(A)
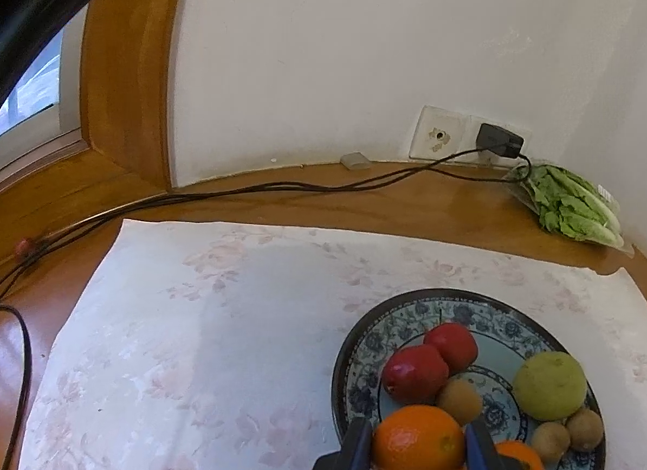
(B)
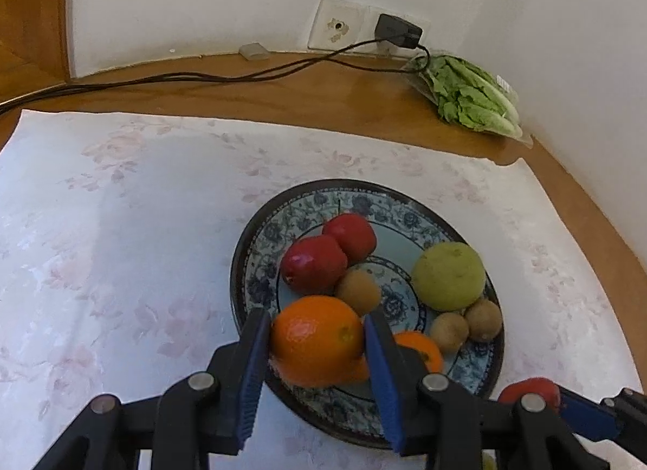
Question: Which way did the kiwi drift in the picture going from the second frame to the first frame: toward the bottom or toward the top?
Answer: Toward the bottom.

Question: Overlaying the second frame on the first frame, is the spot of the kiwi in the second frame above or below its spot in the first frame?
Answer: Above.

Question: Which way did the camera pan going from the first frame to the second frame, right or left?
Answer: Right.

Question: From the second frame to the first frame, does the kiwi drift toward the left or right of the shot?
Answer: Right.

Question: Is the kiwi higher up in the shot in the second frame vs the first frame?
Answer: Yes.

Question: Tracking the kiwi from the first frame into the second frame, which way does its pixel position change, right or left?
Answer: Left.

